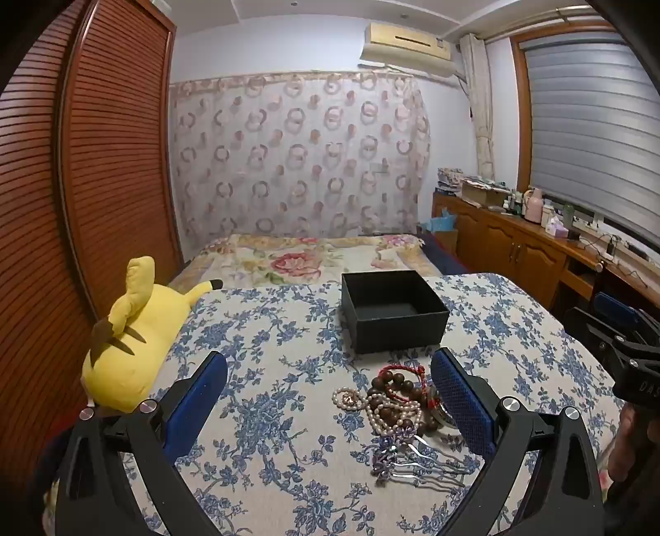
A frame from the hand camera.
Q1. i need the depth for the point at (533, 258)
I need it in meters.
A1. 1.152

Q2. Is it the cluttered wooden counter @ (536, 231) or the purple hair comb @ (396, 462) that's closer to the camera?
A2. purple hair comb

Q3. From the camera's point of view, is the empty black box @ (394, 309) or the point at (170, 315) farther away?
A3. point at (170, 315)

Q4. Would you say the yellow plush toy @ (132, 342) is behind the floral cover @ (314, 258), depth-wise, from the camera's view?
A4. No.

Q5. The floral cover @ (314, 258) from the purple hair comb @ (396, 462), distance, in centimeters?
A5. 119.1

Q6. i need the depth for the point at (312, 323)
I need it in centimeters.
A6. 38.7

